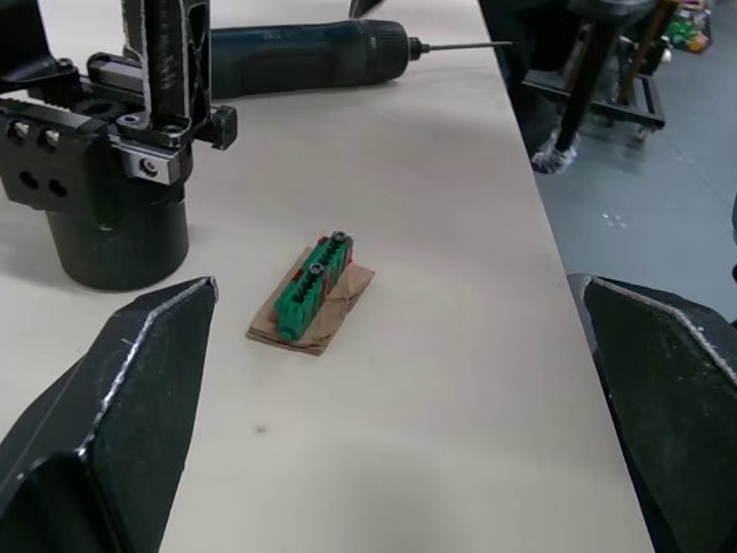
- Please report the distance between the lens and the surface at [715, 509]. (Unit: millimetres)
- 69 millimetres
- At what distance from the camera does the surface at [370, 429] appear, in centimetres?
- 16.8 centimetres
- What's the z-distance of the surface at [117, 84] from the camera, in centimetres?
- 18.2 centimetres
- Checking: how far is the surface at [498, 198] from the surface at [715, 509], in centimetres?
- 21.9 centimetres
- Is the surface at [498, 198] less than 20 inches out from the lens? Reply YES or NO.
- YES
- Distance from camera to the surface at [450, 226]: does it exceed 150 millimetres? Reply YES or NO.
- YES
